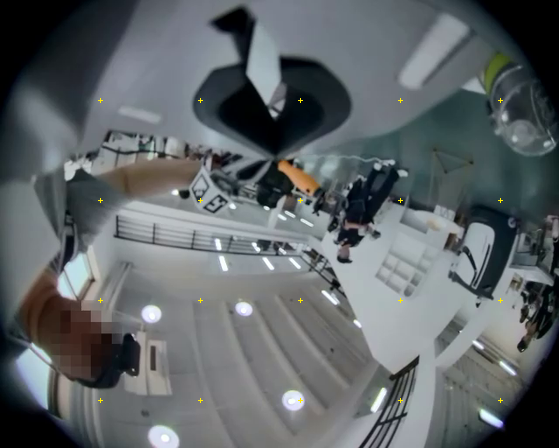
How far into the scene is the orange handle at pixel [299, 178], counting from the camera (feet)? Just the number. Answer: 0.7
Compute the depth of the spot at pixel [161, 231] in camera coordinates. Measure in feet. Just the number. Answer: 10.5
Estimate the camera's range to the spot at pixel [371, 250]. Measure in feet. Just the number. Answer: 8.9
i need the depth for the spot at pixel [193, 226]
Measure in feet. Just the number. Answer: 11.4
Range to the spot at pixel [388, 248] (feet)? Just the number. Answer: 7.9
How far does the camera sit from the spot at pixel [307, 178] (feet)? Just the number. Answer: 0.7
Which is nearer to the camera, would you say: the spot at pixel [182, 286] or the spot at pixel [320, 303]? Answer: spot at pixel [182, 286]
